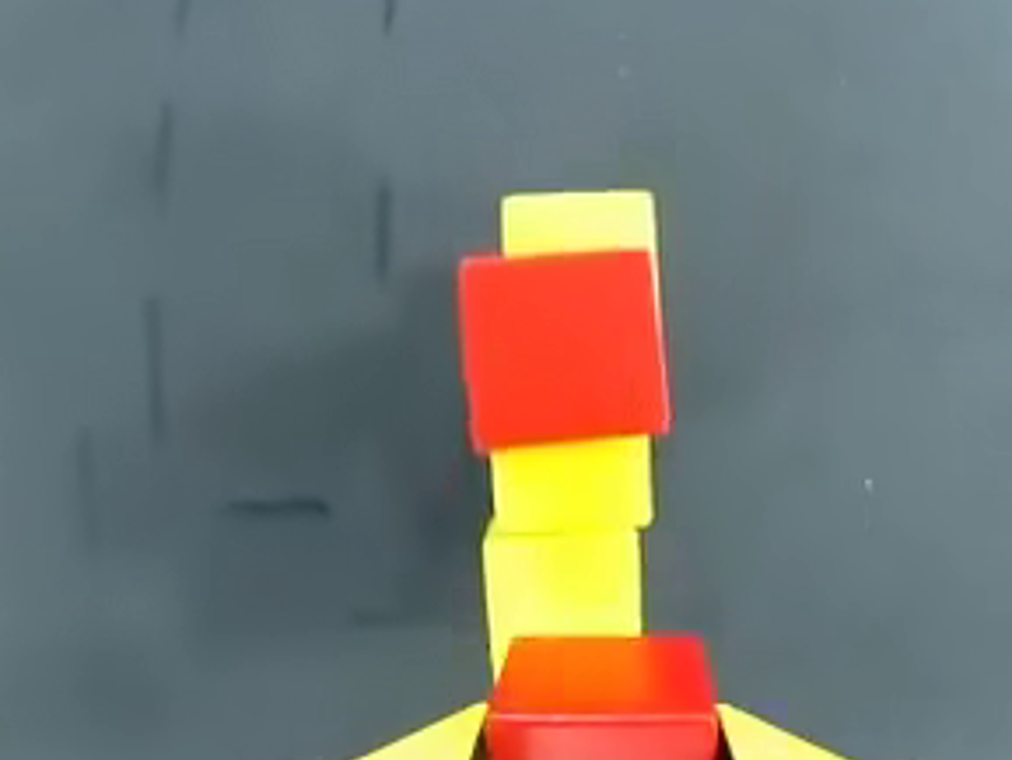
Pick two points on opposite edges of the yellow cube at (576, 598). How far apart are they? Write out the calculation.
True size ≈ 3.0 cm
Edges: (489, 602), (639, 596)
Apparent size = sqrt((639 - 489)^2 + (602 - 596)^2) = 150 px
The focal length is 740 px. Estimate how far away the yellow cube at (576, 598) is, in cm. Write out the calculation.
Depth = focal length * true size / apparent size = 740 * 3.0 / 150 = 14.8 cm
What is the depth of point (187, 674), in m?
0.22
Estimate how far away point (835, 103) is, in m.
0.24
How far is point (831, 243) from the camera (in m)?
0.24
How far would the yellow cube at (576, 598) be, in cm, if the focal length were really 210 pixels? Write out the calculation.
Depth = focal length * true size / apparent size = 210 * 3.0 / 150 = 4.2 cm
